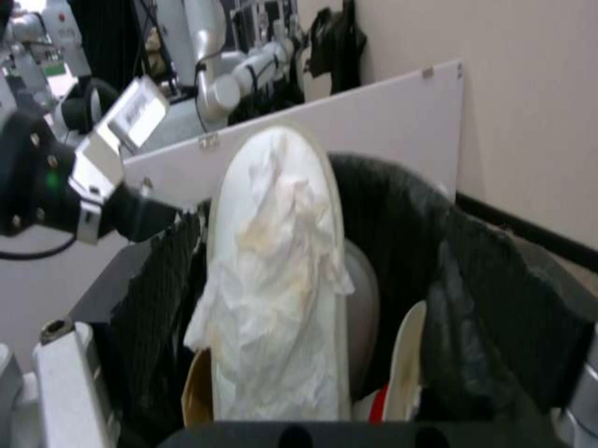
In camera coordinates, the point at 400,45 has a depth of 120.9 centimetres.
Measured from the camera, the point at 432,55 is 109.4 centimetres away.
Comparing the point at 431,42 and the point at 507,96, the smaller distance from the camera belongs to the point at 507,96.
In the comparison between the point at 435,21 and the point at 385,107, the closer to the camera is the point at 385,107.
The point at 400,45 and the point at 507,96 sit about 44.9 centimetres from each other.
